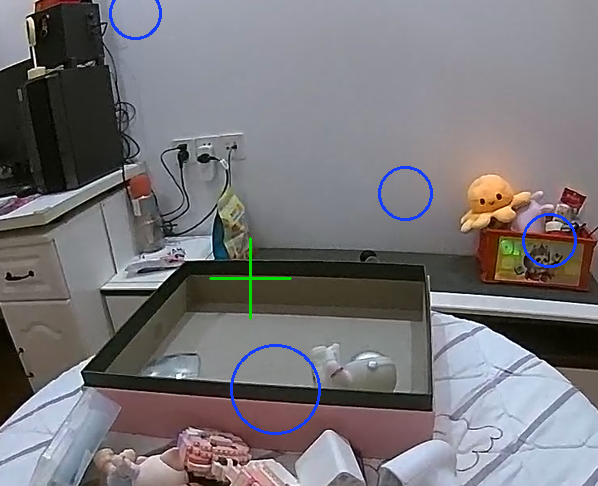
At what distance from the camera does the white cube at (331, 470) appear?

Around 0.9 ft.

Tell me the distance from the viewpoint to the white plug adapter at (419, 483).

Around 0.8 ft.

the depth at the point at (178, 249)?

Around 5.2 ft.

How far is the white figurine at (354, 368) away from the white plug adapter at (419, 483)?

Around 0.4 ft.

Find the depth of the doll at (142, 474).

Around 1.0 ft.

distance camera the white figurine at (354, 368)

Around 1.2 ft.

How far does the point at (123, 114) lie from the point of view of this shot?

Around 5.3 ft.

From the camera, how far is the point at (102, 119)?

Around 4.8 ft.

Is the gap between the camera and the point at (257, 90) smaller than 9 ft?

Yes.

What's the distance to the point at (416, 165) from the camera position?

Around 4.8 ft.

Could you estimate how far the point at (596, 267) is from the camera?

Around 4.7 ft.

